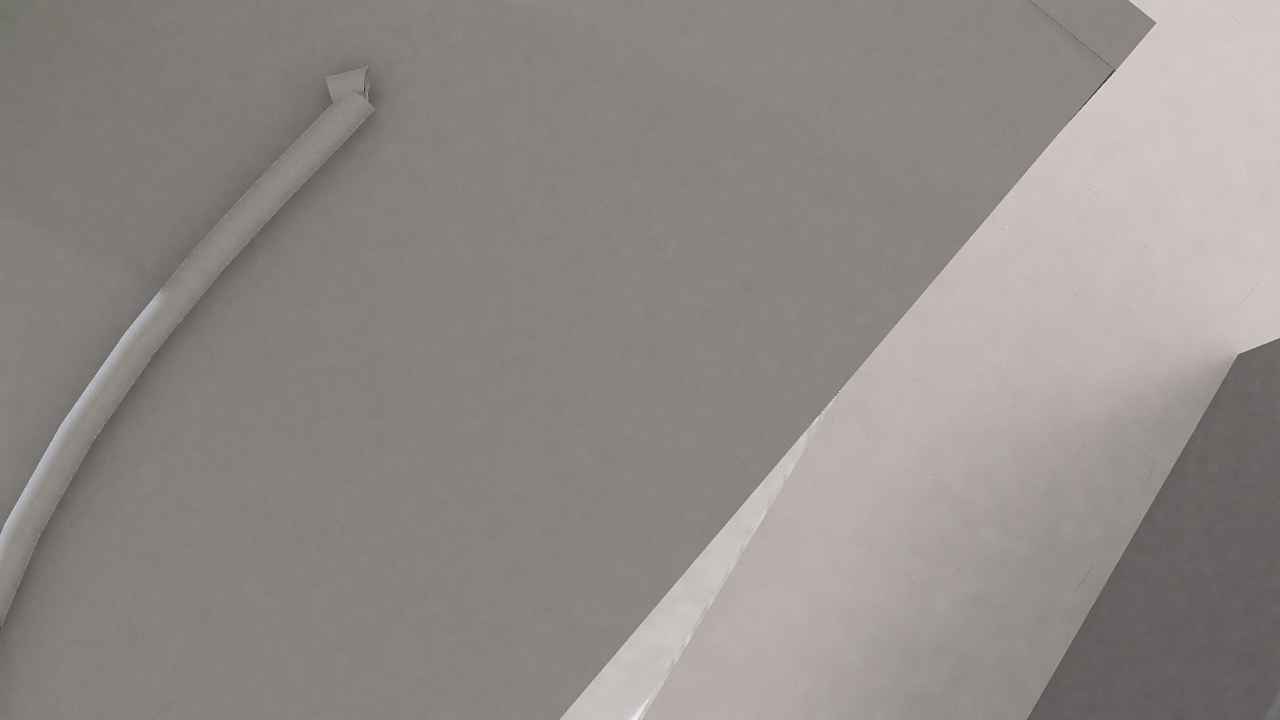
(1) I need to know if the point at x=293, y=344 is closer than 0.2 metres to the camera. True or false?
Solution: False
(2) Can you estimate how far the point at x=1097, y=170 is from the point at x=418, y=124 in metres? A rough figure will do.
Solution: 1.20 metres
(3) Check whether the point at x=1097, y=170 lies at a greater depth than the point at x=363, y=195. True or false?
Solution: True
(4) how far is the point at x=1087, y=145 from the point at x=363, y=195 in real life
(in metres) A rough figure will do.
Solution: 1.20 metres
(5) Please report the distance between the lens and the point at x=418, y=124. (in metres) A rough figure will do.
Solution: 0.37 metres
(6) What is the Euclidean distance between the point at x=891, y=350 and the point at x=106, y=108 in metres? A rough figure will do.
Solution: 1.14 metres
